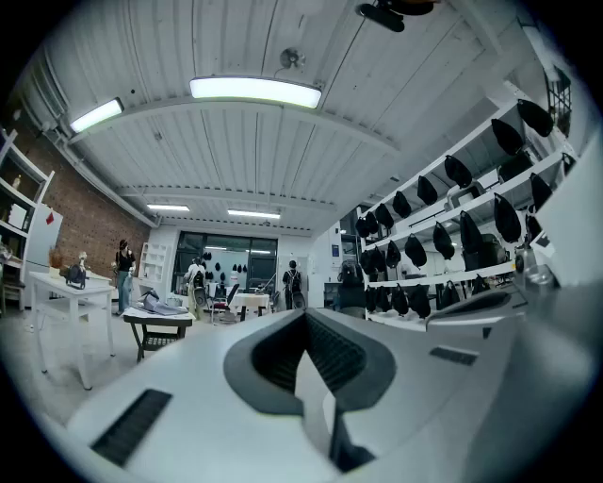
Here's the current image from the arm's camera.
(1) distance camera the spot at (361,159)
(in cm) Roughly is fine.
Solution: about 209 cm
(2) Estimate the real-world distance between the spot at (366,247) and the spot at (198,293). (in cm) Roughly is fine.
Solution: about 354 cm
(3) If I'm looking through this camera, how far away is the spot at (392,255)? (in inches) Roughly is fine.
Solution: about 47 in
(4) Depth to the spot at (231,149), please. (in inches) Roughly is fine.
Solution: about 74 in
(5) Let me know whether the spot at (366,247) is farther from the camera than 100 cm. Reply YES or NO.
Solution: YES
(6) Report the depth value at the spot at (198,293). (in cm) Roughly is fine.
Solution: about 276 cm
